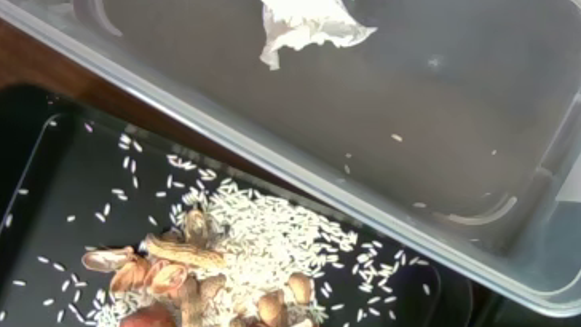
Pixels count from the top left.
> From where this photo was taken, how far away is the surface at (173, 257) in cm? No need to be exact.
Around 30 centimetres.
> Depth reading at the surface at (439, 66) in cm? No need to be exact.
I'd say 29 centimetres.
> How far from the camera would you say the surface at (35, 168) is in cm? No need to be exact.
The camera is 32 centimetres from the surface at (35, 168).
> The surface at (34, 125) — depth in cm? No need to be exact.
That's 32 centimetres.
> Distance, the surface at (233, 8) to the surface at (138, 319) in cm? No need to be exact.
About 18 centimetres apart.
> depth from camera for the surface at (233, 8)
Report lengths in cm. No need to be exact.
I'd say 31 centimetres.
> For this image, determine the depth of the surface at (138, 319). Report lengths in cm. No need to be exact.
Depth: 29 centimetres.
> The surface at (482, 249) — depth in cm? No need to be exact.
Somewhere near 28 centimetres.
